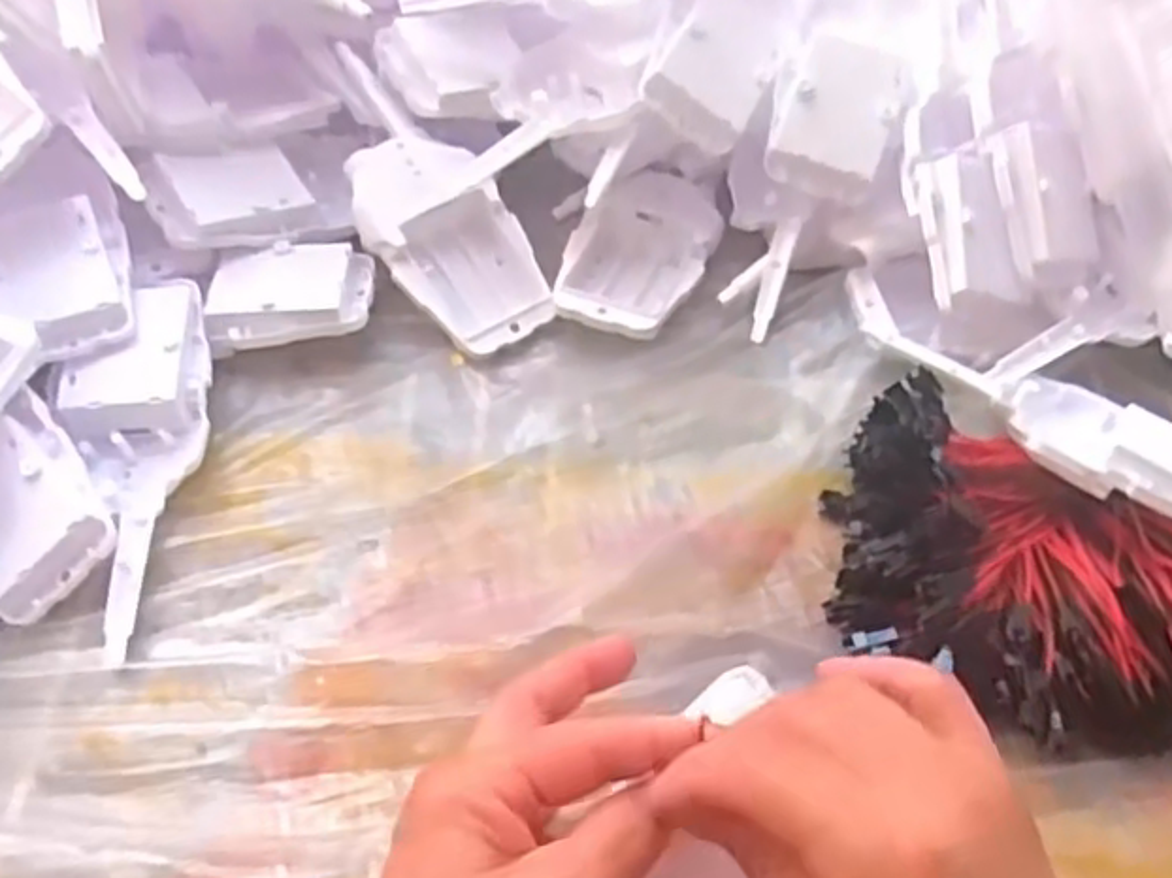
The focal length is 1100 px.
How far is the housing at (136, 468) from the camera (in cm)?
42.1
